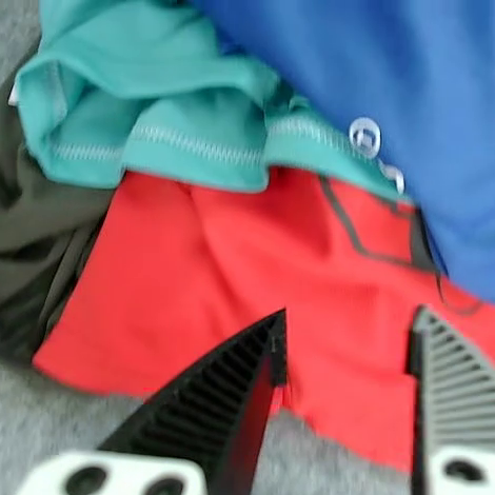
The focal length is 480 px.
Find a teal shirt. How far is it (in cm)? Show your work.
Position in the image: (155, 105)
Edge pixels: (207, 185), (214, 28)
Size in the image = √((214 - 207)² + (185 - 28)²) = 157 px
Actual size ≈ 7.0 cm
Distance = focal length · actual size / size in the image = 480 · 7.0 / 157 = 21.4 cm
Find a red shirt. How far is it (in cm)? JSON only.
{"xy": [292, 264], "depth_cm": 21.4}
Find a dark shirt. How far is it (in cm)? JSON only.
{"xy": [17, 242], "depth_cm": 23.3}
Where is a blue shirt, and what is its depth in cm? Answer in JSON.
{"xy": [470, 117], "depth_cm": 19.1}
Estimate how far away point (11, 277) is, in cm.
23.9
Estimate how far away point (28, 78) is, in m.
0.207
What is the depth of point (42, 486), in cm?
7.0
